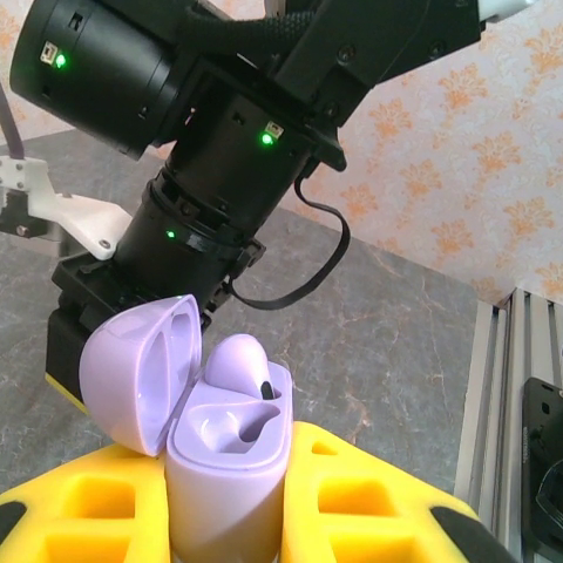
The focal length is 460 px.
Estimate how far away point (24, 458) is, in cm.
29.9
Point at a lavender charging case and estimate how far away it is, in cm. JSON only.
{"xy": [223, 439], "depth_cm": 8.0}
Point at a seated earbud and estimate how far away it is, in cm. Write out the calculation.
Position in the image: (237, 368)
Edge pixels: (210, 355), (268, 370)
Apparent size = √((268 - 210)² + (370 - 355)²) = 60 px
Real size ≈ 1.2 cm
Distance = focal length · real size / apparent size = 460 · 1.2 / 60 = 9.2 cm
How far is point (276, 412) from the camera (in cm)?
8.5
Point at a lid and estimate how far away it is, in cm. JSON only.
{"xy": [140, 360], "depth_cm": 7.0}
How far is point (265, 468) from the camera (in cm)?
6.8
